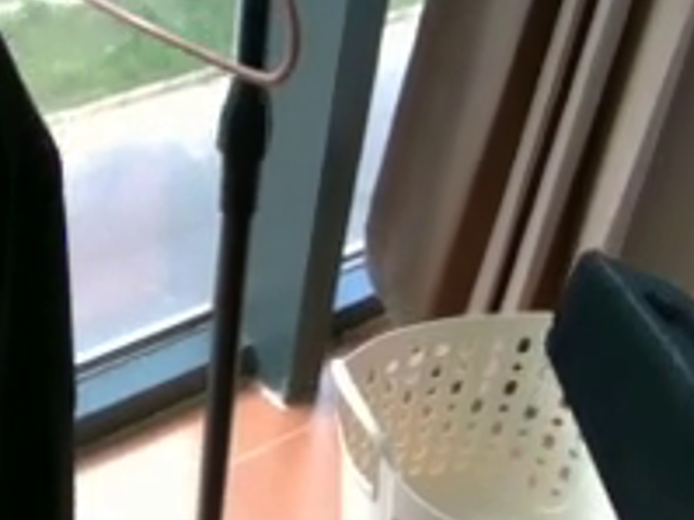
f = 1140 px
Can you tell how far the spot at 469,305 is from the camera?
About 1.590 meters from the camera.
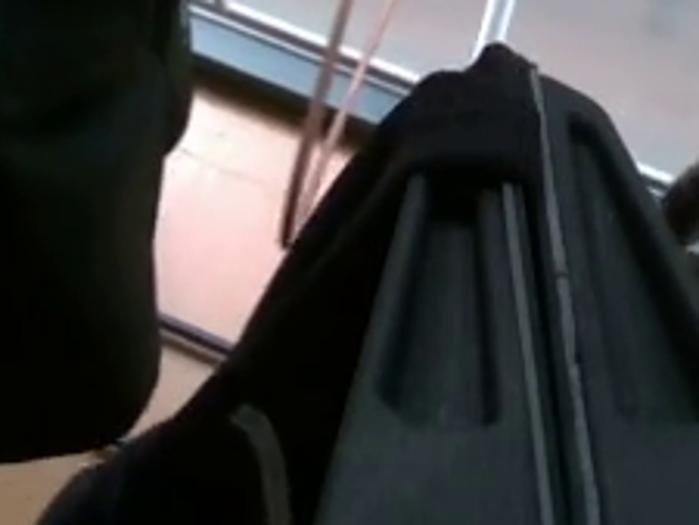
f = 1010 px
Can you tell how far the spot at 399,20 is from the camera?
About 1.290 meters from the camera.
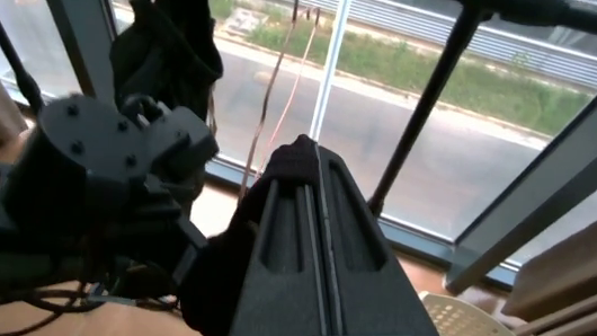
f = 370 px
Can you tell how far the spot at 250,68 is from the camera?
About 1.124 meters from the camera.
